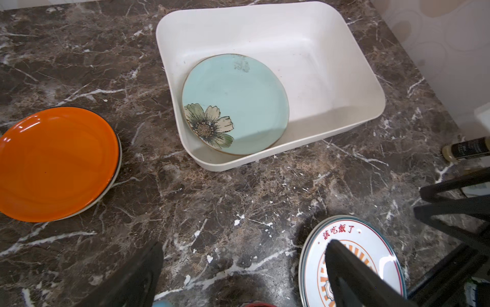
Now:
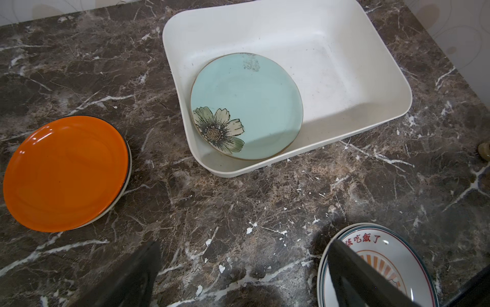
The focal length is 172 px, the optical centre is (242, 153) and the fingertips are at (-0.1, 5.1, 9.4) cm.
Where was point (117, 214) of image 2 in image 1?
[105, 206]
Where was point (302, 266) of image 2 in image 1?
[286, 256]
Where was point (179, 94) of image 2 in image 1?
[171, 90]
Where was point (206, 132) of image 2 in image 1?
[197, 127]
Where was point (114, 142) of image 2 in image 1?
[104, 134]
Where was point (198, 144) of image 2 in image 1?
[189, 138]
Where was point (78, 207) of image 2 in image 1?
[65, 198]
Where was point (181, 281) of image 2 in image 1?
[169, 271]
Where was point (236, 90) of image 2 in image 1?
[227, 89]
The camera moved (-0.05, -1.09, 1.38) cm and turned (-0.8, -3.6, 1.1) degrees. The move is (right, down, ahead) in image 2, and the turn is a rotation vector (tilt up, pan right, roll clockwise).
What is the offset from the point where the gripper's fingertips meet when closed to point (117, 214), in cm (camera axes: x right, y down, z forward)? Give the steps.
In image 1: (105, 206)
Lens distortion: small, but non-square pixels can throw off triangulation
Depth ≈ 25.5 cm
Right of the camera ≈ -18.7 cm
Down from the camera ≈ 8.4 cm
Offset = (right, down, depth) - fingertips = (-18.7, 8.4, 25.5) - (-0.1, 5.1, 9.4) = (-18.6, 3.3, 16.1) cm
Between the fingers? no
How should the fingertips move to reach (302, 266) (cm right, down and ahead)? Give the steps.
In image 1: (286, 256)
Lens distortion: small
Corrected for the turn = (286, 256) rotated by (0.8, 3.6, -1.1) degrees = (299, 254)
Disparity in y = 254 - 266 = -12 px
Pixels from centre = 254 - 153 = 101 px
Depth = (focal length × move down - pixels from centre × move ahead) / disparity = (172 × (-1.09) - 101 × 1.38) / (-12) = (-187.48 - 139.38) / (-12) = -326.86 / (-12) = 27.2 cm
Right of the camera ≈ 9.5 cm
Down from the camera ≈ 16.8 cm
Offset = (right, down, depth) - fingertips = (9.5, 16.8, 27.2) - (-0.1, 5.1, 9.4) = (9.6, 11.7, 17.8) cm
Between the fingers? no
